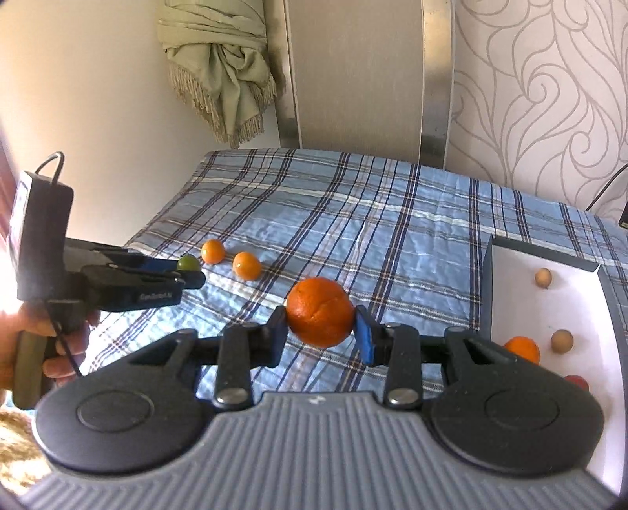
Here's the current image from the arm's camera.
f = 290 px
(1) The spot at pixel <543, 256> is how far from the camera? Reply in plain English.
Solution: The camera is separated from the spot at pixel <543, 256> by 0.280 m.
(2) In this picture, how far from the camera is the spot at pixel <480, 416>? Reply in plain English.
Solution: The z-distance from the camera to the spot at pixel <480, 416> is 0.044 m.
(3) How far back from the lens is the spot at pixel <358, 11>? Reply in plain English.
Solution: The spot at pixel <358, 11> appears at a camera distance of 0.433 m.
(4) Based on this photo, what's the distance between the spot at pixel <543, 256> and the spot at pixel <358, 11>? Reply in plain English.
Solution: Taking depth into account, the spot at pixel <543, 256> and the spot at pixel <358, 11> are 0.528 m apart.
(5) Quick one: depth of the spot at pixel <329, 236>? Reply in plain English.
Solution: The spot at pixel <329, 236> lies at roughly 0.387 m from the camera.
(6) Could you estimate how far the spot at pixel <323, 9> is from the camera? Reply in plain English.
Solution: The spot at pixel <323, 9> is at a depth of 0.454 m.
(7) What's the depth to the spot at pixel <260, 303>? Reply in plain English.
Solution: The depth at the spot at pixel <260, 303> is 0.305 m.
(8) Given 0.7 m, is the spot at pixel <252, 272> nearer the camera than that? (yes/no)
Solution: Yes.
